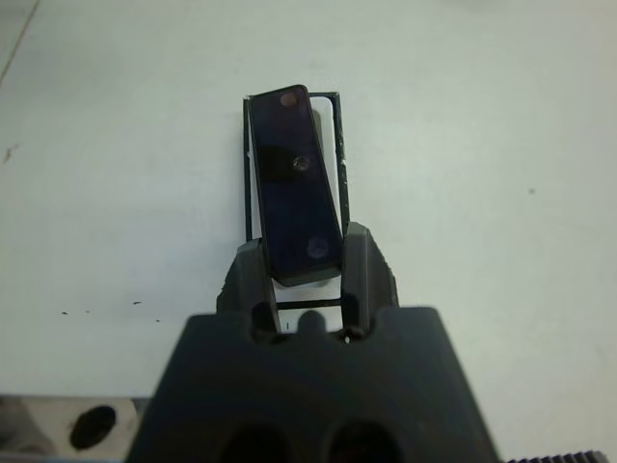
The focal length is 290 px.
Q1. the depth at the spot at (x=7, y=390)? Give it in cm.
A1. The spot at (x=7, y=390) sits 13.2 centimetres from the camera.

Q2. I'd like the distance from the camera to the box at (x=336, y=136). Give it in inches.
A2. The box at (x=336, y=136) sits 5.5 inches from the camera.

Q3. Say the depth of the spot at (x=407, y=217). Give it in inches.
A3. The spot at (x=407, y=217) sits 6.2 inches from the camera.

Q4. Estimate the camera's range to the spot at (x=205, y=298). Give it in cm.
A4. From the lens, the spot at (x=205, y=298) is about 14.4 centimetres away.

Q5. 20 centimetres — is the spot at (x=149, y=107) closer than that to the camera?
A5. yep

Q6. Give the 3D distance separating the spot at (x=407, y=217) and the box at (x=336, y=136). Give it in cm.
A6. From the spot at (x=407, y=217) to the box at (x=336, y=136) it is 5.7 centimetres.

